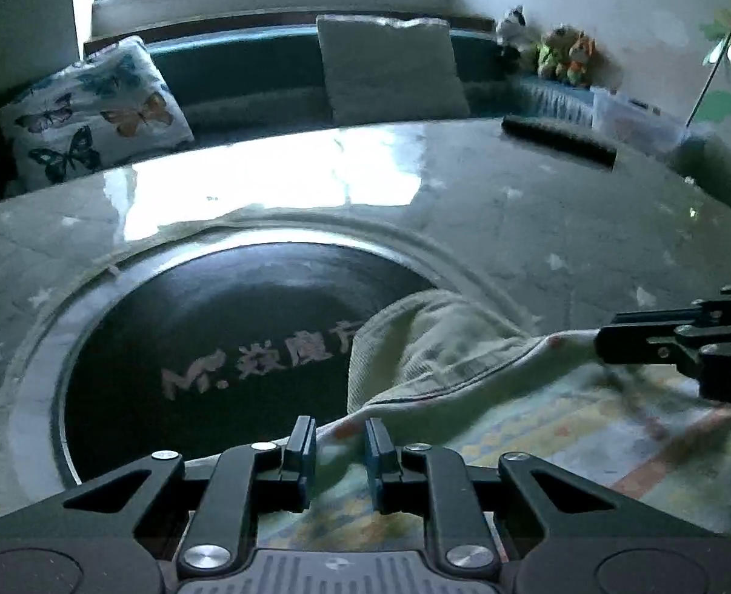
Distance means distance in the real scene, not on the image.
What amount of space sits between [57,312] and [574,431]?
30.6 cm

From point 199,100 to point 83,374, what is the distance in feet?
5.358

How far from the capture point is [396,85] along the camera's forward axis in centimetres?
170.0

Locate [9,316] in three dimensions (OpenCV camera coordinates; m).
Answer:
(-0.246, 0.010, 0.242)

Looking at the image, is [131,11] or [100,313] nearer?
[100,313]

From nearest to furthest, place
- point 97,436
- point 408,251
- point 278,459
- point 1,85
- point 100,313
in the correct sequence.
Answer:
1. point 278,459
2. point 97,436
3. point 100,313
4. point 408,251
5. point 1,85

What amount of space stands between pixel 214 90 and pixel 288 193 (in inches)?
57.60

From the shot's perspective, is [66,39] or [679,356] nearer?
[679,356]

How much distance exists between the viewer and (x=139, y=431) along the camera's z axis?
0.621 ft

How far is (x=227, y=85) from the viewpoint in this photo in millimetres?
1566

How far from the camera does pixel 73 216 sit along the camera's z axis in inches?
14.08

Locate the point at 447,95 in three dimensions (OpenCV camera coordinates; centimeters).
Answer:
(35.6, -85.9, 177.1)

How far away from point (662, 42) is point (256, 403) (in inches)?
76.83

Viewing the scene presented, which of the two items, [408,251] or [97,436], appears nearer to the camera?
[97,436]

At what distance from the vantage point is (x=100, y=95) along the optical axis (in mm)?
1222

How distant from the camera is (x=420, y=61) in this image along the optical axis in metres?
1.696

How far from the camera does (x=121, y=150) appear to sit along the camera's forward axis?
124.3cm

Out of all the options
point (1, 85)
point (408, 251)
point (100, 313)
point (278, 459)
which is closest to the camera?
point (278, 459)

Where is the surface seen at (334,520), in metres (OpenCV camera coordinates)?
(-0.010, 0.078, 0.144)

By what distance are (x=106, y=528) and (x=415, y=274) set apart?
0.251 m

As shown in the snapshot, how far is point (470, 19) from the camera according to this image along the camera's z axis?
2.132m

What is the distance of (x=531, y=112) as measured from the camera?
185.7 cm

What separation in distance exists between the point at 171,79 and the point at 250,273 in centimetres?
157.1
